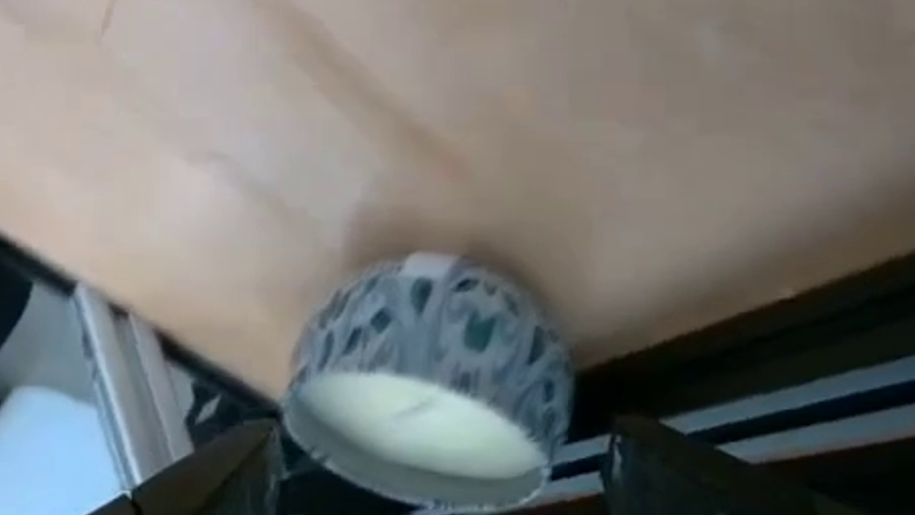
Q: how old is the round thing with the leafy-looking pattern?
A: can't tell from the photo
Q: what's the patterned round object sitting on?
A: the tan surface
Q: Tell me how wide the object near column 423, row 380 is. Roughly is fine. Don't use digits.
A: fifty-five millimetres
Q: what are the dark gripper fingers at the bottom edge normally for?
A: grasping and holding objects
